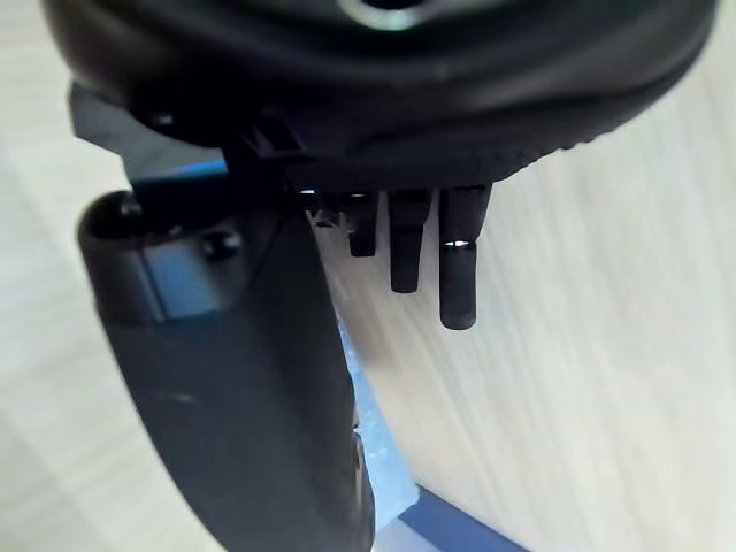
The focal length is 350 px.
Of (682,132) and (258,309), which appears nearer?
(258,309)

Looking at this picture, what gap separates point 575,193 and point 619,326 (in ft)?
0.161

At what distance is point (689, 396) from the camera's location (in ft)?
0.376

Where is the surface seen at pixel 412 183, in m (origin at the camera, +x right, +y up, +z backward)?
(0.008, 0.021, -0.075)

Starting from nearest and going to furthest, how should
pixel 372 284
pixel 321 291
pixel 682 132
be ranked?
pixel 321 291
pixel 682 132
pixel 372 284

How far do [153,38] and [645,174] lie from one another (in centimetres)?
11.7

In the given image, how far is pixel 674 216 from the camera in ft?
0.318

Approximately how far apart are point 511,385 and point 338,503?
12.2 centimetres

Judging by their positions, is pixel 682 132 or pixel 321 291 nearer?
pixel 321 291

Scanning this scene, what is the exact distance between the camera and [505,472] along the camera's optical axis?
0.206 metres

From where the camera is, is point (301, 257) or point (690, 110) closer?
point (301, 257)

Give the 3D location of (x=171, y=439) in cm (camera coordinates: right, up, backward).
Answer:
(-3.3, -2.6, -5.6)

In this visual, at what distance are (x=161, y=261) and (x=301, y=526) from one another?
2.28 inches

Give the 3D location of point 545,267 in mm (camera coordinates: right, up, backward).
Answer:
(64, 5, -131)

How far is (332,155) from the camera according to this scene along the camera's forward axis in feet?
0.194

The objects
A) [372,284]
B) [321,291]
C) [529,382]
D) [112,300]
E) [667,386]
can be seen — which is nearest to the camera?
[112,300]

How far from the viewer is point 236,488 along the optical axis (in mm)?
60

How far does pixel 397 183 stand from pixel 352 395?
51mm

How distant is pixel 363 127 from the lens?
54mm

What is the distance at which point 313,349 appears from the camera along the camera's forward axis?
63mm

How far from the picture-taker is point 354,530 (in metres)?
0.085

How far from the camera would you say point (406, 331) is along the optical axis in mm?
210

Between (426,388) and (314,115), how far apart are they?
0.659ft
